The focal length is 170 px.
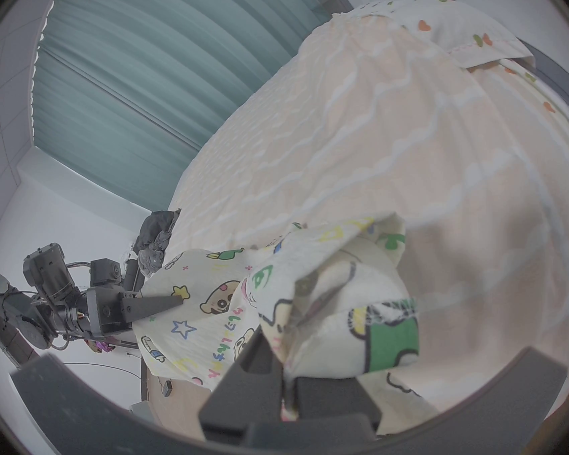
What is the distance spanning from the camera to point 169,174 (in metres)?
1.813

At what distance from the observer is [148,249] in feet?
2.763

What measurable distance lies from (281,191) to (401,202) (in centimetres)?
20.4

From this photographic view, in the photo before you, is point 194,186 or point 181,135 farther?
point 181,135

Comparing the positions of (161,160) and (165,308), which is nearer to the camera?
(165,308)

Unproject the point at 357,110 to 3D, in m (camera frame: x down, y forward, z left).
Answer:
(-0.166, 0.205, -0.106)

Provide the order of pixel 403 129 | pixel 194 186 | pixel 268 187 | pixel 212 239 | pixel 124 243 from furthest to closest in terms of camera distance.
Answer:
pixel 124 243 → pixel 194 186 → pixel 212 239 → pixel 268 187 → pixel 403 129

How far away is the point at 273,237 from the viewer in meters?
0.281

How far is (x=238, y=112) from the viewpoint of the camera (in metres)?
0.981

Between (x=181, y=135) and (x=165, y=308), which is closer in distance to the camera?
(x=165, y=308)

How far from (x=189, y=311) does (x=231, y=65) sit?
1608 millimetres

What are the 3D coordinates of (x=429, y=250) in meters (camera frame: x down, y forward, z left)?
(0.022, 0.128, -0.130)

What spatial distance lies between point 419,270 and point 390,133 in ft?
0.503

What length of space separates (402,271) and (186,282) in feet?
0.719

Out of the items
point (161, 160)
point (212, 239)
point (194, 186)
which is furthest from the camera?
point (161, 160)

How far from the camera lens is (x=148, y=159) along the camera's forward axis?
158.5 centimetres

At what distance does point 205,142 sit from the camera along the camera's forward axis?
1.558 metres

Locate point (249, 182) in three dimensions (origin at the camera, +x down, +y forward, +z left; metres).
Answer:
(-0.112, 0.415, 0.088)

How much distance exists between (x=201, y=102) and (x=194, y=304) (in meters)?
1.692

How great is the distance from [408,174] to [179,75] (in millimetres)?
1741

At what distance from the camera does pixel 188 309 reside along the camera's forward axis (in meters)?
0.156

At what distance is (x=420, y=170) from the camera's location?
0.465ft

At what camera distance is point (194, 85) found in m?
1.068
